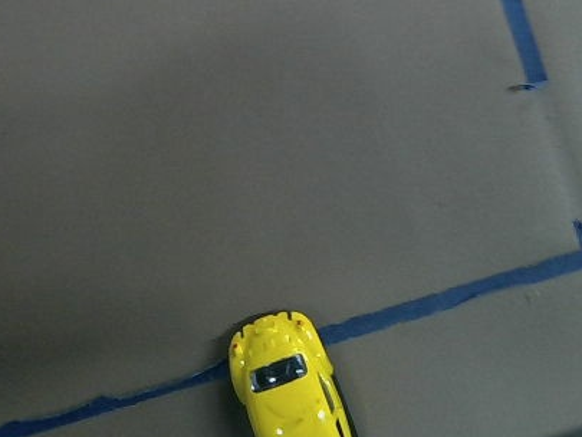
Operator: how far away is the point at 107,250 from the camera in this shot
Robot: Around 13.2 in.
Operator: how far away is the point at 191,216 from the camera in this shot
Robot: Around 13.2 in.
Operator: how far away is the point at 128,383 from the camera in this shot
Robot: Around 13.5 in.
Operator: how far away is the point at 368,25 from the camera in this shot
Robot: Around 12.8 in.
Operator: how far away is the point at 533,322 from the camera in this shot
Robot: Around 13.3 in.
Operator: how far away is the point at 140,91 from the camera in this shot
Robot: Around 12.9 in.
